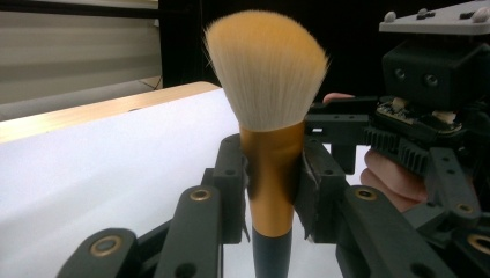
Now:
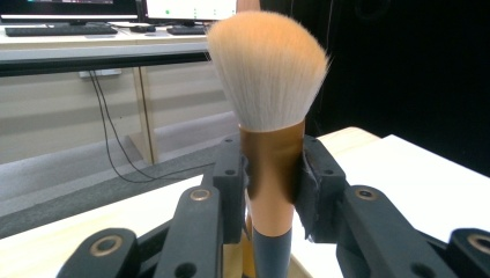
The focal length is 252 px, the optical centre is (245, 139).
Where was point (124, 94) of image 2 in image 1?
out of view
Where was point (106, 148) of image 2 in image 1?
out of view
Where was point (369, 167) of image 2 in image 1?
[195, 109]
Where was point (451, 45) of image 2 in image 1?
[298, 14]
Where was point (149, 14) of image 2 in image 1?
out of view
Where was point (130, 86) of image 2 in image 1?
out of view
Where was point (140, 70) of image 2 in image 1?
out of view
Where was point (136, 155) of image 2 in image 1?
out of view
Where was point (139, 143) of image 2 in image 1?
out of view
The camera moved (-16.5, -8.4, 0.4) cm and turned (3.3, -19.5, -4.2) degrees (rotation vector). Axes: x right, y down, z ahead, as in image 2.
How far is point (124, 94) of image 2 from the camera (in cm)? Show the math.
In image 1: out of view, so can't triangulate
Depth ≈ 124.7 cm
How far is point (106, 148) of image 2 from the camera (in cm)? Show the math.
In image 1: out of view, so can't triangulate
Depth ≈ 141.2 cm
